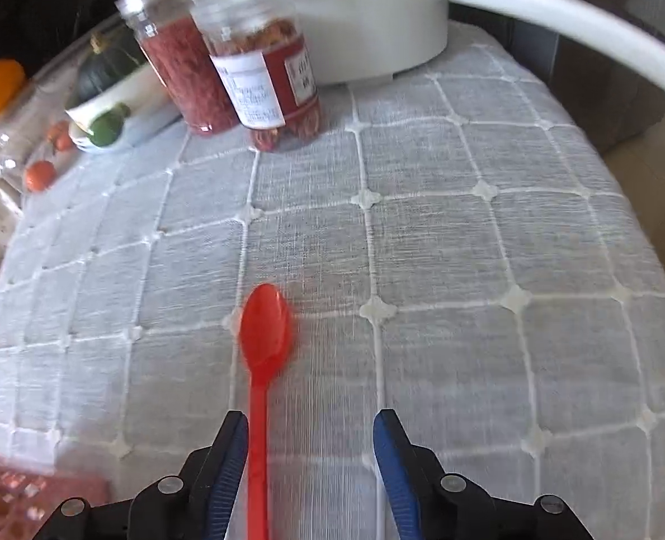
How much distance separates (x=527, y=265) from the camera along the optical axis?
161 millimetres

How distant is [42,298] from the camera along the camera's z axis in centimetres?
21.6

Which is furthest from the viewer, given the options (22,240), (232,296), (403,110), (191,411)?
(22,240)

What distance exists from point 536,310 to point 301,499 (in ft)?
0.466

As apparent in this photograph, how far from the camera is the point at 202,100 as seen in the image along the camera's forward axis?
0.233 meters

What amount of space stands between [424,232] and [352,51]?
15.3 cm

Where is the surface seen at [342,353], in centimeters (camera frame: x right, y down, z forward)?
(0.5, 3.8, 15.6)

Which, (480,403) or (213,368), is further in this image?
(213,368)

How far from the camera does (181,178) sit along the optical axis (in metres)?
0.242

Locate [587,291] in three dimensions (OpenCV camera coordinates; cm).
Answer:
(13.6, 0.4, 14.7)

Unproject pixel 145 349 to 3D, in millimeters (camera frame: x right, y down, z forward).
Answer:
(-109, 43, 175)

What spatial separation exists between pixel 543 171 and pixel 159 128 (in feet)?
1.043

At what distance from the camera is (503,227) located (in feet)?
0.572

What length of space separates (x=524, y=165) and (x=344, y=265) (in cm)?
13.7

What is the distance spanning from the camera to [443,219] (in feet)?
0.599

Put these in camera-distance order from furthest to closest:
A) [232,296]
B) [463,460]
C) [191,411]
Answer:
1. [232,296]
2. [191,411]
3. [463,460]

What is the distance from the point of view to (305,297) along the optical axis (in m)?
0.174

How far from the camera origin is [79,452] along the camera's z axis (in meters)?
0.148

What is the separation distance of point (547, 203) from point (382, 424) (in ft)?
0.537

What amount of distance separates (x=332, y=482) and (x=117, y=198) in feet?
0.891

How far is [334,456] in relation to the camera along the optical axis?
0.435 feet

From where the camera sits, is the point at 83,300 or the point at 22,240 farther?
the point at 22,240

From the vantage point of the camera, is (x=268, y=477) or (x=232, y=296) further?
(x=232, y=296)
